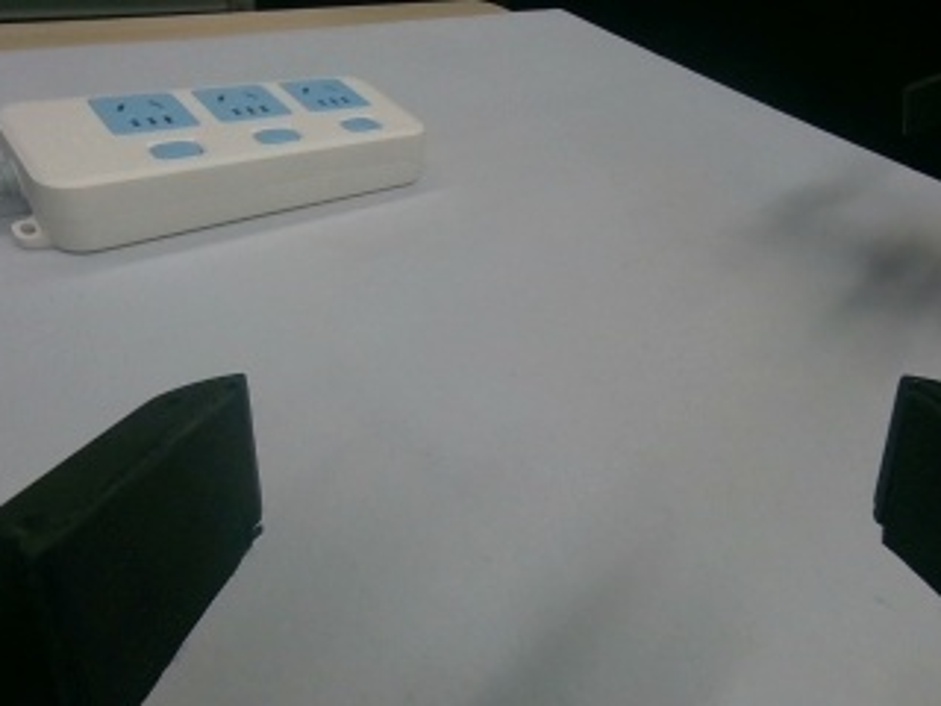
Query: How much does the power strip measure along its longest side?
Result: 6.4 in
Query: Please tell me the depth of the power strip as seen from the camera.
Result: 9.6 in
